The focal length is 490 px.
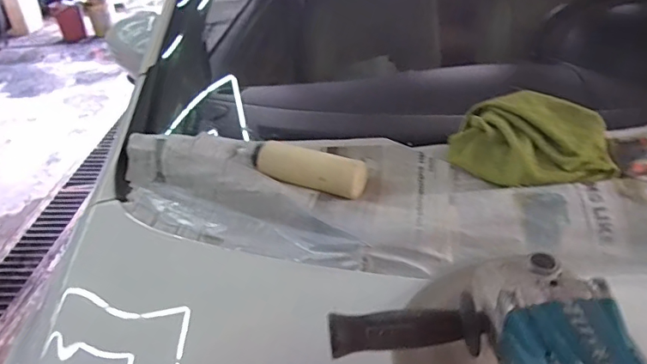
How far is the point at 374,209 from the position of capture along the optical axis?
63.7 centimetres

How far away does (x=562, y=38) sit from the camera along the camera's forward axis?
1.114 m

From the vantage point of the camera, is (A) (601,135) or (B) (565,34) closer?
(A) (601,135)

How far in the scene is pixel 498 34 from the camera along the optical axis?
5.811 ft

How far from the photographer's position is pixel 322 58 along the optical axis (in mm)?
1858

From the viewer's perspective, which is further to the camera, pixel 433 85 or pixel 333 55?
pixel 333 55

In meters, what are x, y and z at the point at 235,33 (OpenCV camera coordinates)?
(-0.283, -0.477, 1.577)

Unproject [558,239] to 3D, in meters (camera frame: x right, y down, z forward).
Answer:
(0.272, 0.067, 0.567)

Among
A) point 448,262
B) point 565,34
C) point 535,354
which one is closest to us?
point 535,354

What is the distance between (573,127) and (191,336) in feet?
1.862

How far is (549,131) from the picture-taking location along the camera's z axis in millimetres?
618

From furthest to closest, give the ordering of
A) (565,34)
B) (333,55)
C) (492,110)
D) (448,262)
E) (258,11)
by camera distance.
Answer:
(333,55) → (258,11) → (565,34) → (492,110) → (448,262)

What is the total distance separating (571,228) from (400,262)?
7.90 inches

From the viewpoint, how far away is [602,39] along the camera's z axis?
103.5 centimetres

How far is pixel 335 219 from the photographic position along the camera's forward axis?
0.625 metres

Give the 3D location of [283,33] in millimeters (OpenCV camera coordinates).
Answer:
(-157, -587, 1928)

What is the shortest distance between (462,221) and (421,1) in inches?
57.40

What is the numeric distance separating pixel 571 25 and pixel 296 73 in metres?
1.049

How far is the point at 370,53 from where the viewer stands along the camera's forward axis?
1854 millimetres

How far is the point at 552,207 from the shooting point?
1.896 feet

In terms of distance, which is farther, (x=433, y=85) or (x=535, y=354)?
(x=433, y=85)

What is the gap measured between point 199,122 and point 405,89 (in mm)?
734

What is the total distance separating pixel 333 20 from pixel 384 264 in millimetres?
1440
